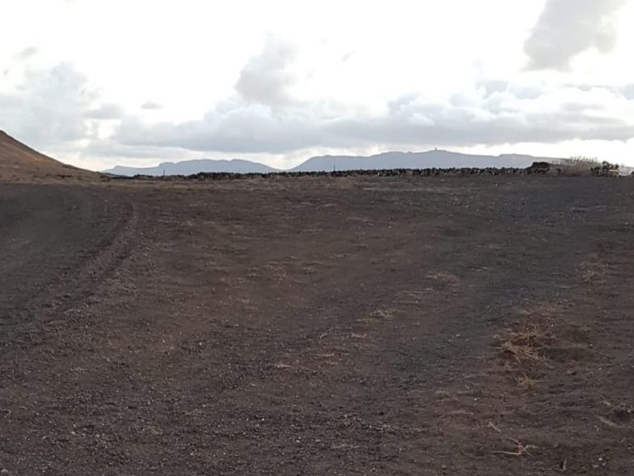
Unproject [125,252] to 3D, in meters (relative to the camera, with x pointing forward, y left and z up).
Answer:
(10.56, 2.49, -0.19)

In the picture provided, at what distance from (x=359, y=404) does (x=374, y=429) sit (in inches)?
18.1

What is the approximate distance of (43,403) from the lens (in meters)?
5.89

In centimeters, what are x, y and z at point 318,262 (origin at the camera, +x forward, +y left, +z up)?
(1062, -2, -32)

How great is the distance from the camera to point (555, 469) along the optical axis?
5045 millimetres

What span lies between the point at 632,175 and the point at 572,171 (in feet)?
5.59

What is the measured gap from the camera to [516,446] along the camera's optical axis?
5.34 m

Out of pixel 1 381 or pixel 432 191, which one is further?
pixel 432 191

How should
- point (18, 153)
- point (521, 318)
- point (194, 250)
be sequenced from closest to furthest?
1. point (521, 318)
2. point (194, 250)
3. point (18, 153)

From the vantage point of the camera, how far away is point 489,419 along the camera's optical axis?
5.79 m

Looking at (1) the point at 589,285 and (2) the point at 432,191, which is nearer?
(1) the point at 589,285

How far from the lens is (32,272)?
951 centimetres

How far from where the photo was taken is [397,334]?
771cm

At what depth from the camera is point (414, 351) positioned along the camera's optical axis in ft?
23.8

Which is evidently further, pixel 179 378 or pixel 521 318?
pixel 521 318

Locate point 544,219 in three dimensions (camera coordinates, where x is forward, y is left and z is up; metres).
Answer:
(14.19, -3.94, 0.32)

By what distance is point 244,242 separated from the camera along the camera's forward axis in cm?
1169

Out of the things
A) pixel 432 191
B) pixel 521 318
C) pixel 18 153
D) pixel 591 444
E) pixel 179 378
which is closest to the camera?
pixel 591 444

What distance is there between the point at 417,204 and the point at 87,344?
9.30 meters

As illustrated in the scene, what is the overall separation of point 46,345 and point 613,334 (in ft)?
16.9

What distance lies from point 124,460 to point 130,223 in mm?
7784

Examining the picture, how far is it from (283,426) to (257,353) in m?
1.56

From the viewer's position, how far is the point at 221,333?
768 cm
